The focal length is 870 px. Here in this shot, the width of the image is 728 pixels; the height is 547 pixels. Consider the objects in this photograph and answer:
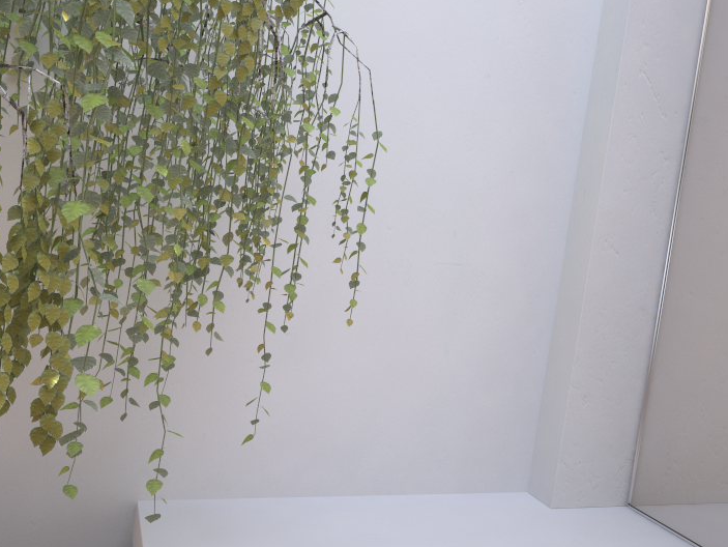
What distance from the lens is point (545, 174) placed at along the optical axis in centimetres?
286

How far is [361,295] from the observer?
2.75 m

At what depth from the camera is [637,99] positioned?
272cm

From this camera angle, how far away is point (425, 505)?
8.97 ft

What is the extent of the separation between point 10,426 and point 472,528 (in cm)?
120

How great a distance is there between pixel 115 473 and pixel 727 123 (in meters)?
1.99

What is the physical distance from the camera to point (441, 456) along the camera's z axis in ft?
9.36

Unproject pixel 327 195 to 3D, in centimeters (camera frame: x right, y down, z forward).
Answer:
(-10, -23, 270)

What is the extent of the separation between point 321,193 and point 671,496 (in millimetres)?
1420

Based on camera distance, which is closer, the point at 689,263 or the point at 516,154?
the point at 689,263

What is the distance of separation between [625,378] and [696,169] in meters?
0.73

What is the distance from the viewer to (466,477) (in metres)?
2.88

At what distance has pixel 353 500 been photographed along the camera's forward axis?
2.74 metres

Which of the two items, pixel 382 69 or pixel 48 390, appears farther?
pixel 382 69

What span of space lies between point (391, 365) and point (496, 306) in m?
0.38

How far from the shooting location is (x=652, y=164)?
2749mm

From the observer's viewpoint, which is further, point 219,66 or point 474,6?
point 474,6

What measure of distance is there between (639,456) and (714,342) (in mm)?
533

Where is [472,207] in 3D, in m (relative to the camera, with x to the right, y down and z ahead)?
(0.33, -0.21, 2.81)

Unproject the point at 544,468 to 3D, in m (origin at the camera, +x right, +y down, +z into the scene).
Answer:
(0.58, 0.65, 2.84)

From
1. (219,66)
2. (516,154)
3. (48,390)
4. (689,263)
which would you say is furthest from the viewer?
(516,154)

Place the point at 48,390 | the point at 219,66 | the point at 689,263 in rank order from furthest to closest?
the point at 689,263, the point at 219,66, the point at 48,390

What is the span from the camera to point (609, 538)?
2.49 meters
